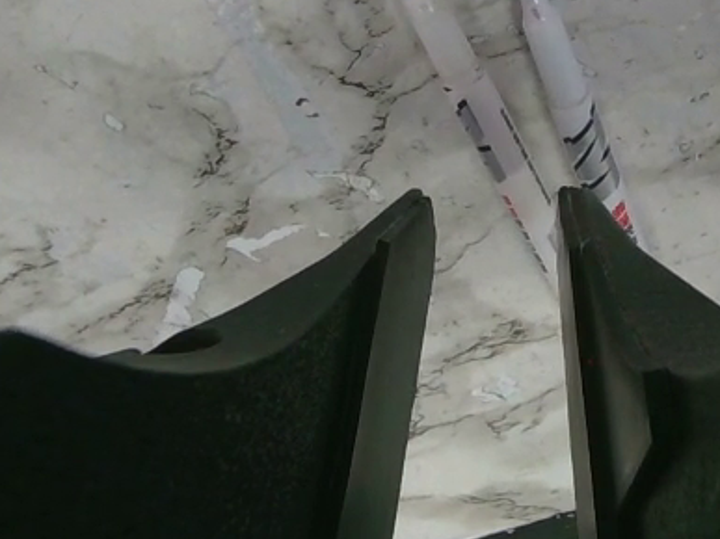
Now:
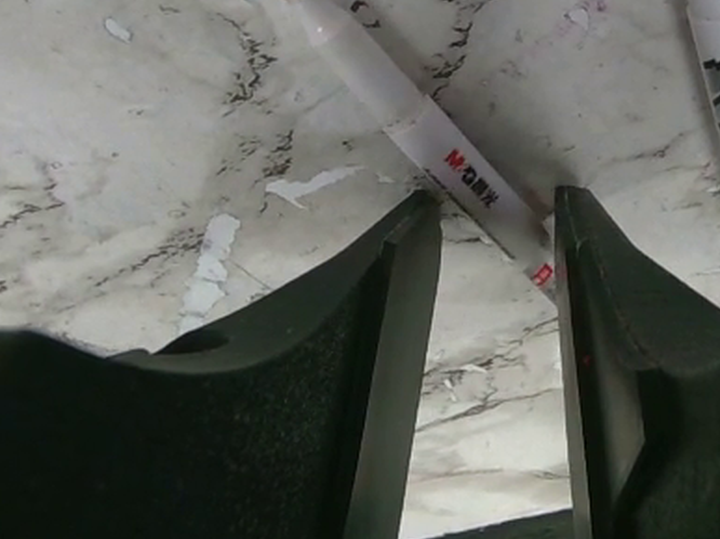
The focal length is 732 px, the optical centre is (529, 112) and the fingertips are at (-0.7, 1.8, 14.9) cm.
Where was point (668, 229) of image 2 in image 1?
[554, 270]
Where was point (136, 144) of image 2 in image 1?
[122, 211]
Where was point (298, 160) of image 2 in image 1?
[253, 221]
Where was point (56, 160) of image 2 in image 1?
[54, 226]
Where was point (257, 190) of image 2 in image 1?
[219, 246]
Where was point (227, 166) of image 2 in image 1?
[195, 227]
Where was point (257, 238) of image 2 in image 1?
[218, 287]
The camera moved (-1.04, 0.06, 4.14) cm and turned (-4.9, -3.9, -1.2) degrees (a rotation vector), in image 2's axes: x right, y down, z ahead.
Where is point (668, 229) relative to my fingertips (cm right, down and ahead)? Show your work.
In image 1: (554, 270)
Lens distortion: small
With the camera's turn undone = (554, 270) rotated by (4.9, 3.9, 1.2) degrees = (601, 207)
Shift in x = 601 − 668 = -67 px
Pixels from centre = 601 − 529 = 72 px
Depth = (focal length × move right − pixels from centre × move ahead) / shift = (732 × (-1.04) − 72 × 4.14) / (-67) = (-761.28 − 298.08) / (-67) = -1059.36 / (-67) = 15.8 cm
Right of the camera = (x − centre x) × depth / focal length = (668 − 529) × 15.8 / 732 = 3.0 cm
Down from the camera = (y − centre y) × depth / focal length = (229 − 112) × 15.8 / 732 = 2.5 cm
Offset = (right, down, depth) − fingertips = (3.0, 2.5, 15.8) − (-0.7, 1.8, 14.9) = (3.7, 0.7, 0.9) cm
Would the fingertips close on that exact spot? maybe
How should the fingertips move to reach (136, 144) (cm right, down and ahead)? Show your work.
In image 1: (122, 211)
Lens distortion: small
With the camera's turn undone = (122, 211) rotated by (4.9, 3.9, 1.2) degrees = (186, 138)
Shift in x = 186 − 136 = 50 px
Pixels from centre = 186 − 529 = -343 px
Depth = (focal length × move right − pixels from centre × move ahead) / shift = (732 × (-1.04) − (-343) × 4.14) / 50 = (-761.28 − (-1420.02)) / 50 = 658.74 / 50 = 13.2 cm
Right of the camera = (x − centre x) × depth / focal length = (136 − 529) × 13.2 / 732 = -7.1 cm
Down from the camera = (y − centre y) × depth / focal length = (144 − 112) × 13.2 / 732 = 0.6 cm
Offset = (right, down, depth) − fingertips = (-7.1, 0.6, 13.2) − (-0.7, 1.8, 14.9) = (-6.4, -1.2, -1.7) cm
Would the fingertips close on that exact spot? no
